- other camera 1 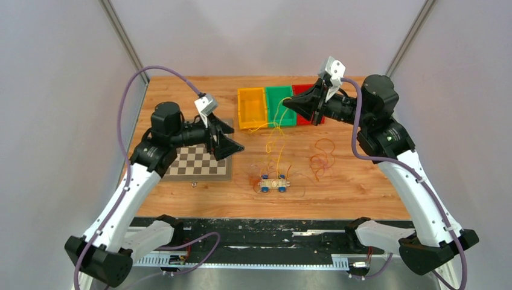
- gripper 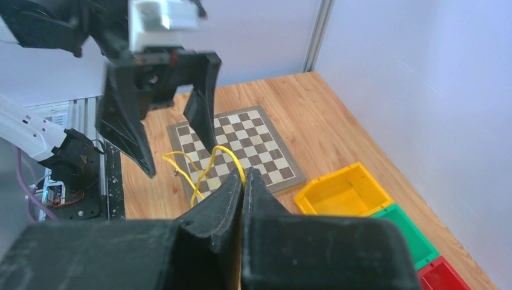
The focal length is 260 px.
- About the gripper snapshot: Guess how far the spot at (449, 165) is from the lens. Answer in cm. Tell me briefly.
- 58.3 cm, roughly.
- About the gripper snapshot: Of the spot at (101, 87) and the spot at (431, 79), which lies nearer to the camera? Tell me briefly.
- That would be the spot at (431, 79).
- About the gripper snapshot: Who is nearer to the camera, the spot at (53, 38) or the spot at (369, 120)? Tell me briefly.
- The closer one is the spot at (53, 38).
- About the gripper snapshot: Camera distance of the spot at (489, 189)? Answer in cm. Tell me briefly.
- Estimated at 51.8 cm.
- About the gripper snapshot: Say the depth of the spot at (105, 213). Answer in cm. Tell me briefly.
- Roughly 57.9 cm.
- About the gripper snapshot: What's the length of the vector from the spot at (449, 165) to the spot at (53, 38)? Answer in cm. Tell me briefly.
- Estimated: 75.3 cm.
